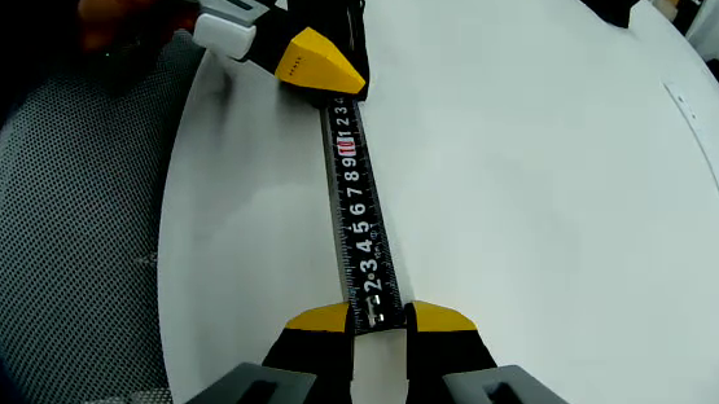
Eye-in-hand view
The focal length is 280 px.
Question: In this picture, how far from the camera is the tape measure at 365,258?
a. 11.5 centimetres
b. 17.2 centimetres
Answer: a.

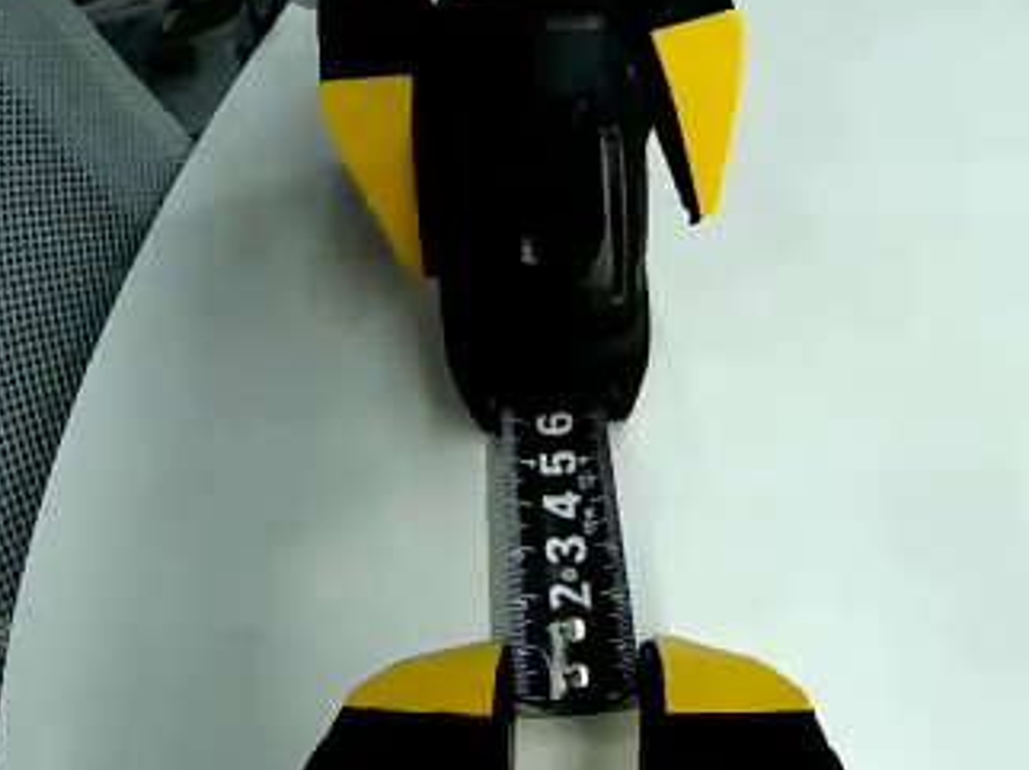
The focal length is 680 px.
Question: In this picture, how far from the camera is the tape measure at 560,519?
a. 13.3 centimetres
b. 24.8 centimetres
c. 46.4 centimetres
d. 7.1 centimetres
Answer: a.

